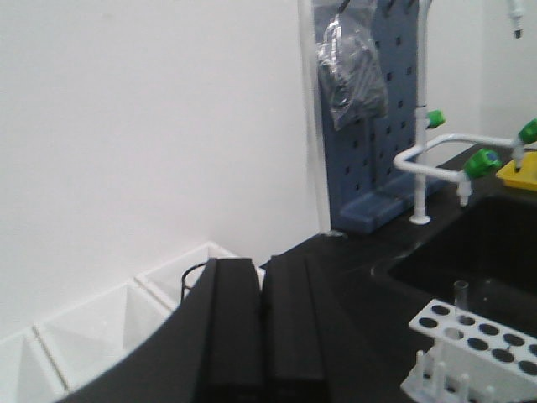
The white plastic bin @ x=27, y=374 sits 594 millimetres from the camera.
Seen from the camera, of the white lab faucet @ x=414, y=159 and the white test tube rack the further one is the white lab faucet.
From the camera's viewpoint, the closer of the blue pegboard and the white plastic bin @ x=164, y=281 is the white plastic bin.
